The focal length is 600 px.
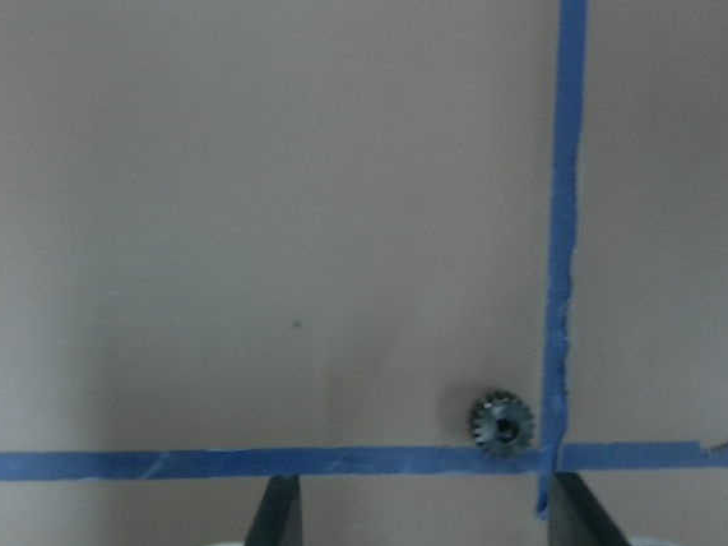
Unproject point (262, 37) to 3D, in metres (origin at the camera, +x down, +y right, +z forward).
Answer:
(-0.077, -0.033, 0.197)

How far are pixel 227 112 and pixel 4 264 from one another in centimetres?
9.0

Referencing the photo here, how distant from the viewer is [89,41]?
195 millimetres

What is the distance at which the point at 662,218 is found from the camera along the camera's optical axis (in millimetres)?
207

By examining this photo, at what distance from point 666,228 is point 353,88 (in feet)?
0.39

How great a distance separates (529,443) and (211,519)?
119 millimetres

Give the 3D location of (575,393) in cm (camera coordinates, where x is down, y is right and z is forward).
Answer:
(4.4, 7.7, 21.3)

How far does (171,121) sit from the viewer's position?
0.20 metres

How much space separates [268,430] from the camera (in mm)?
211

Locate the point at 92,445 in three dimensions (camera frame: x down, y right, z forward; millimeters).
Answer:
(61, -95, 210)

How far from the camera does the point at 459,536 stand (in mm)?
218

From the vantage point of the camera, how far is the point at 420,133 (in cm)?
20.2

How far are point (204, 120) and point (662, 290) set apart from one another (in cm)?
16.9

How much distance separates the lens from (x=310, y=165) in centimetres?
20.2

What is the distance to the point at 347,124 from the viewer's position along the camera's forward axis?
0.20 metres

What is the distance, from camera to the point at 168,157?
0.656 feet

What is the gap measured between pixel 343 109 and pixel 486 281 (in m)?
0.08

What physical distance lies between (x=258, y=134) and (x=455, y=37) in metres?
0.07
